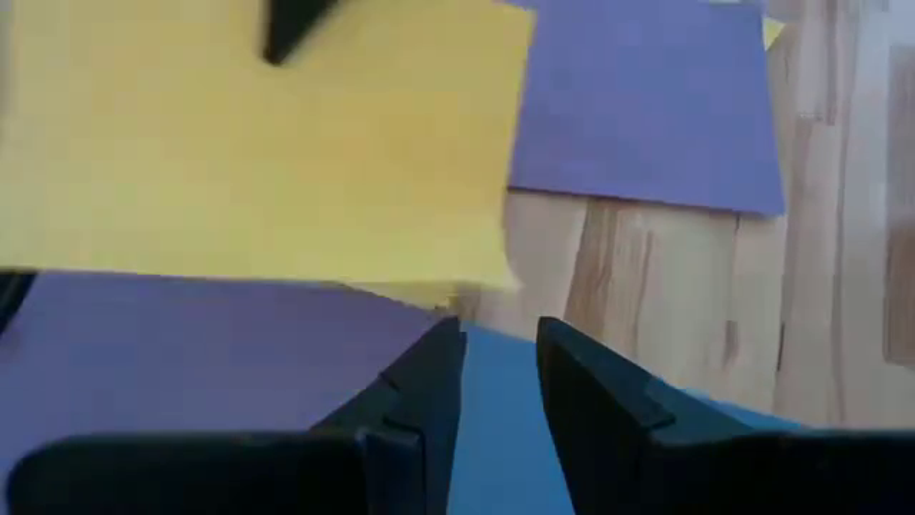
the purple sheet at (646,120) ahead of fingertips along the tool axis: 0.354 m
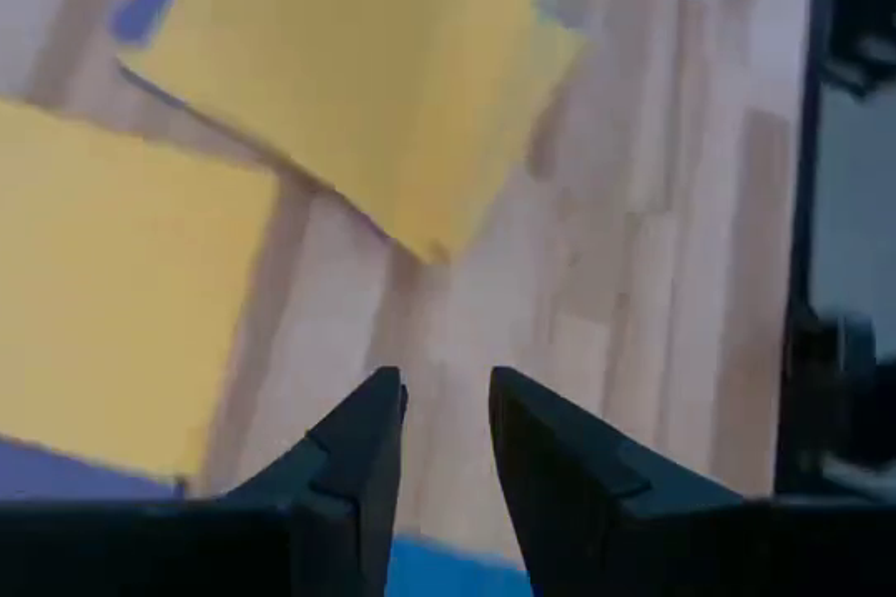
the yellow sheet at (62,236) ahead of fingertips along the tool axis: 0.286 m
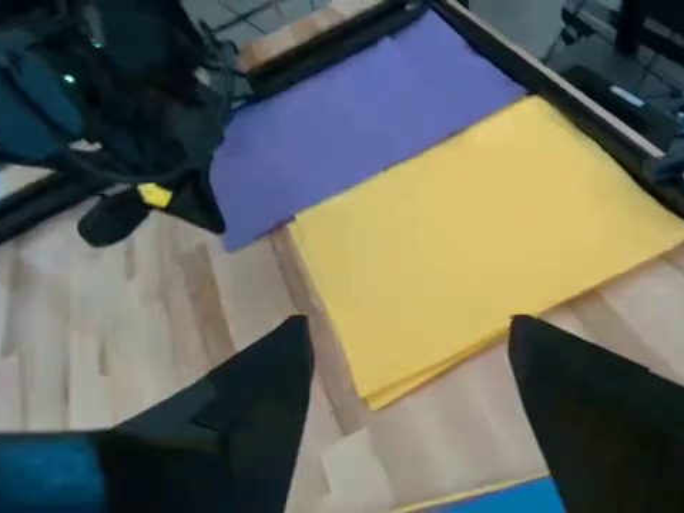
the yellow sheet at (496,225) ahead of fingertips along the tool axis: 0.327 m
